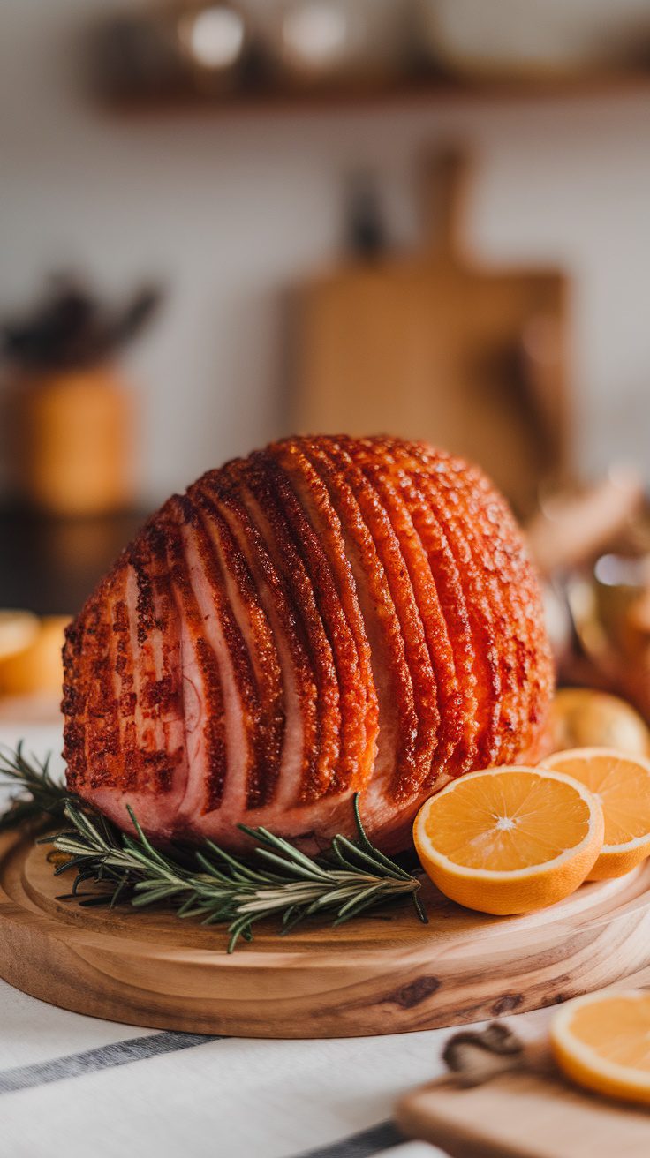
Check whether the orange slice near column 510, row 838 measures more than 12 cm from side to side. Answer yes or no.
No
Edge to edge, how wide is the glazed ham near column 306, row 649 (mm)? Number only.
202
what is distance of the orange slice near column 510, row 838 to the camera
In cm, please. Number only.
70.2
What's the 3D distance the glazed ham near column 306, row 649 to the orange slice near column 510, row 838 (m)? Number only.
0.110
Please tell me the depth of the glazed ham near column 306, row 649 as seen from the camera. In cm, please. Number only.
71.7
